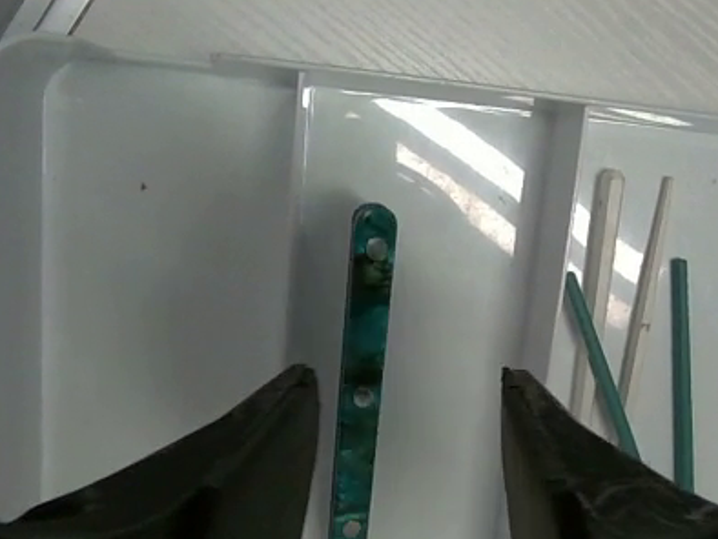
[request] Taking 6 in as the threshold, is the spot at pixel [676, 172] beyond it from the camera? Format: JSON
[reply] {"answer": true}
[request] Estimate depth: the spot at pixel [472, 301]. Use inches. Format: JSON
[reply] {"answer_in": 9.3}
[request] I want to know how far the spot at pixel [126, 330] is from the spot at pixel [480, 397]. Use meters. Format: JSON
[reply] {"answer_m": 0.119}
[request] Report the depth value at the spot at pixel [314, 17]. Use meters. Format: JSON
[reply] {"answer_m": 0.224}
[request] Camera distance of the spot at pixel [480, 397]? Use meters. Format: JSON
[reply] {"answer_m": 0.243}
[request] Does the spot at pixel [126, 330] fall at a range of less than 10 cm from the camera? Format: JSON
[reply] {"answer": false}
